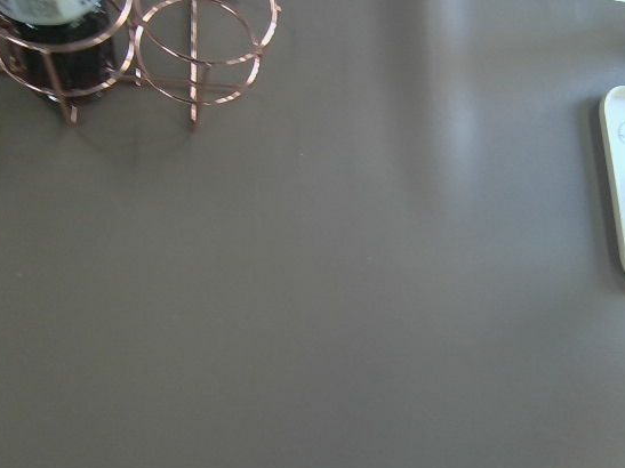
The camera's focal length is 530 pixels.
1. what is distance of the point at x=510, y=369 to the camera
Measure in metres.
~0.472m.
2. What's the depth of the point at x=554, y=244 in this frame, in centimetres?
~51.1cm.
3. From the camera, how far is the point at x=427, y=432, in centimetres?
~43.9cm.
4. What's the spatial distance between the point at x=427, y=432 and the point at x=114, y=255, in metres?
~0.285m.
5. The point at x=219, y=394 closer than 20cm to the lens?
No.
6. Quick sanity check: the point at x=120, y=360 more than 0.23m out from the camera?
Yes.
